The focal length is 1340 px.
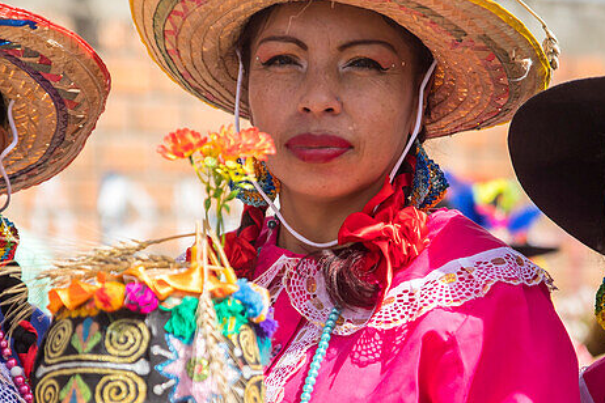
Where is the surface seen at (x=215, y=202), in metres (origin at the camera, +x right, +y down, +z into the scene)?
(-0.16, 0.00, 2.50)

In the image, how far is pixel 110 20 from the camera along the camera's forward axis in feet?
31.8

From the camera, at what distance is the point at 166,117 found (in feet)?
31.5

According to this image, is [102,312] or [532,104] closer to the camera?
[102,312]

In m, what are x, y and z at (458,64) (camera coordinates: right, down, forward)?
(0.37, -0.32, 3.22)

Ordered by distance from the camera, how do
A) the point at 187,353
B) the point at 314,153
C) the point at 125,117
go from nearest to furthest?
the point at 187,353 → the point at 314,153 → the point at 125,117

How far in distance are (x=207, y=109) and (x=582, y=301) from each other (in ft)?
11.2

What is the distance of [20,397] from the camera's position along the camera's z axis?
3160 millimetres

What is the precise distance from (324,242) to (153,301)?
31.3 inches

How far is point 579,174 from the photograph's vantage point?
11.3ft

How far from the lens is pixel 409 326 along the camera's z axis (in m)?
2.85

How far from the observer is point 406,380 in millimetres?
2774

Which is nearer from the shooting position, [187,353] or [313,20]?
[187,353]

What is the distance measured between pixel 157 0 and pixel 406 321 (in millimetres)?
1070

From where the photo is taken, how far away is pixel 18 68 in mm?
3245

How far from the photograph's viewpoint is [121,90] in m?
9.46

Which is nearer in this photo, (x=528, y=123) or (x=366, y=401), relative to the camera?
(x=366, y=401)

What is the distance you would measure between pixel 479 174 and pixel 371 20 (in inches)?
315

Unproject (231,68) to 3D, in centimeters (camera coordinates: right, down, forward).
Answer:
(-19, -35, 355)

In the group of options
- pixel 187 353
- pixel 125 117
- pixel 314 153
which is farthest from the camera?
pixel 125 117

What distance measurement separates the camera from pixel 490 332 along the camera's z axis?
2.82m

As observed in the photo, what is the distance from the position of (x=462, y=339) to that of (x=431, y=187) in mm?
516

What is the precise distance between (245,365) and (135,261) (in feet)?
0.95
